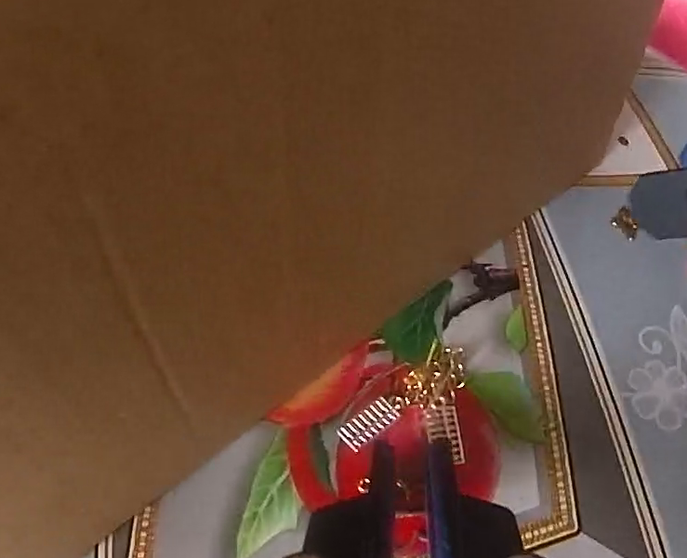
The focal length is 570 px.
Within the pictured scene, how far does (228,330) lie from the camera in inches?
4.00

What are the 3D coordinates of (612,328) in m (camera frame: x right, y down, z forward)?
(0.078, 0.014, 0.154)

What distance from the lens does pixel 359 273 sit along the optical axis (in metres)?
0.123

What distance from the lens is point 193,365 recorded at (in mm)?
100

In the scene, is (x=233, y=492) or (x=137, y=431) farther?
(x=233, y=492)

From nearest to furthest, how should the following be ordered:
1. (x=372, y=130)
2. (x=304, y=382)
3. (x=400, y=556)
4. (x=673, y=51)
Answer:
(x=372, y=130) → (x=400, y=556) → (x=304, y=382) → (x=673, y=51)

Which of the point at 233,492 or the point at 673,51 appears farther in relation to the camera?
the point at 673,51

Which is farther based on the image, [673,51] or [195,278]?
[673,51]

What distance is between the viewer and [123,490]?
0.109 metres

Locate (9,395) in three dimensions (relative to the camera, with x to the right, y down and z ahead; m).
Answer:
(-0.048, 0.015, 0.070)

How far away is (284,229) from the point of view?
0.094 m

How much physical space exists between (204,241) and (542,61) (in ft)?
0.277

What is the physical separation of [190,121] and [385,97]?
3.6 centimetres

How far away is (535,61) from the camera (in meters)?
0.114

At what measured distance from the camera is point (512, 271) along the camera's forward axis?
16.7cm

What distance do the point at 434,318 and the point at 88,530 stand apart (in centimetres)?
10.4

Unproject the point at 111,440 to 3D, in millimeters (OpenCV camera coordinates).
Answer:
(-43, 28, 95)

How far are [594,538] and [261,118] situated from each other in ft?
0.376

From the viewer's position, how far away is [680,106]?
0.728 ft

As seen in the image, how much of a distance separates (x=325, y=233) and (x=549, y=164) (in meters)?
0.091

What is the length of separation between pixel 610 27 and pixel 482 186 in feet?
0.185

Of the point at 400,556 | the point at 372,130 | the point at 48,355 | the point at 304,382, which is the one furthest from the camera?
the point at 304,382

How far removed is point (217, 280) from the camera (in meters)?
0.090
